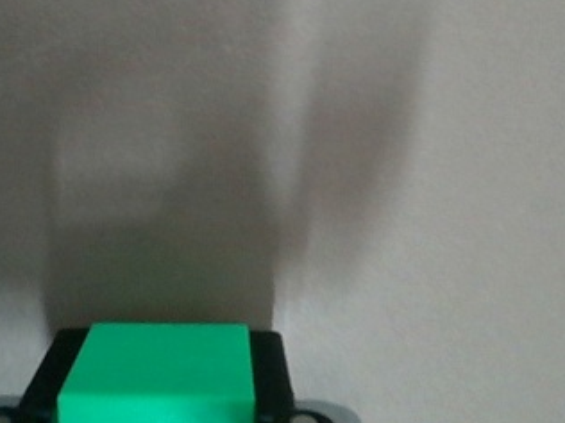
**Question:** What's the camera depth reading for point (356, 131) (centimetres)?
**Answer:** Around 15.4 cm.

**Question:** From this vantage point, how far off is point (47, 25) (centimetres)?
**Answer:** 13.3 cm.

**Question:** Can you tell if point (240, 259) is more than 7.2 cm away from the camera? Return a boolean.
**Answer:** True

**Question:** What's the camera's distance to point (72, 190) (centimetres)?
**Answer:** About 14.9 cm from the camera.

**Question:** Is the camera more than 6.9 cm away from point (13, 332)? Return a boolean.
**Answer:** True

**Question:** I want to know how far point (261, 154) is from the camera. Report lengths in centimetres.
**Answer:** That's 15.2 cm.

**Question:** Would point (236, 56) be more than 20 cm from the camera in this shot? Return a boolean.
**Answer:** False

